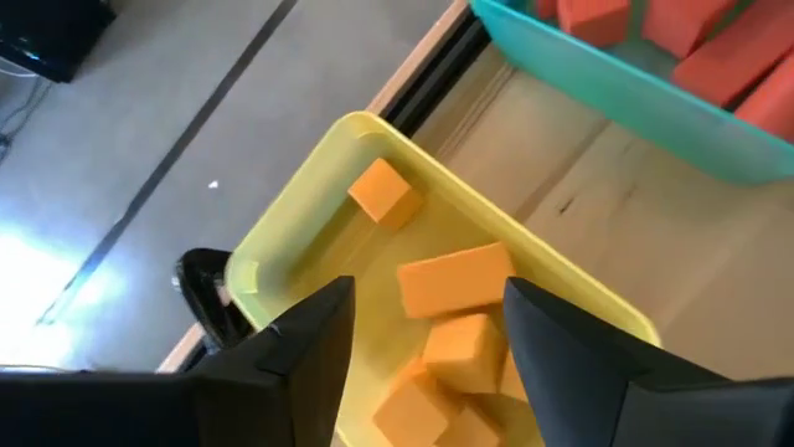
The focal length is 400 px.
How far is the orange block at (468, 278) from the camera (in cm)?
20.9
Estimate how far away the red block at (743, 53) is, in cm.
20.0
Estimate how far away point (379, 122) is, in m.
0.208
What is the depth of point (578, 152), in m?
0.232
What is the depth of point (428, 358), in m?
0.209
